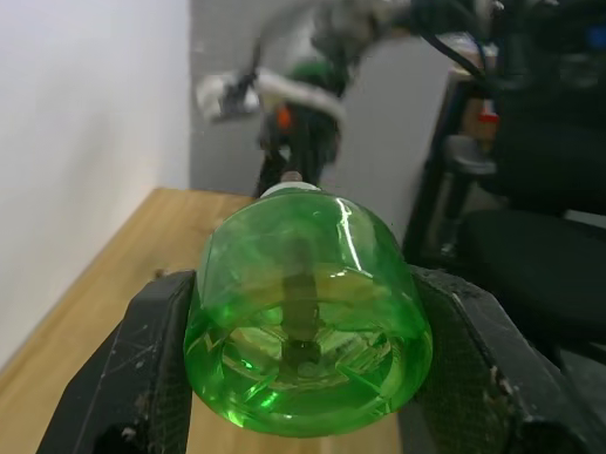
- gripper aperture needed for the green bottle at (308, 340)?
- About 41 mm across.
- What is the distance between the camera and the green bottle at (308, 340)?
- That's 79 mm.
